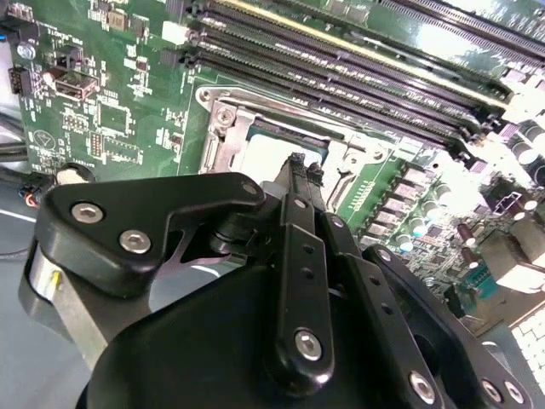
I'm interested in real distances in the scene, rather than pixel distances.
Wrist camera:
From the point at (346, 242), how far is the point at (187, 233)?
5.3 centimetres
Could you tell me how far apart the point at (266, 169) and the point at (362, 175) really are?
5.4 centimetres
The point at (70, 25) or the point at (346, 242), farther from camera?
the point at (70, 25)
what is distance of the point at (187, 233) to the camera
9.6 centimetres
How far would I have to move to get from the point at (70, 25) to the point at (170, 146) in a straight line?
7.0 centimetres
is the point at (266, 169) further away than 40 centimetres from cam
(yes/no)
no
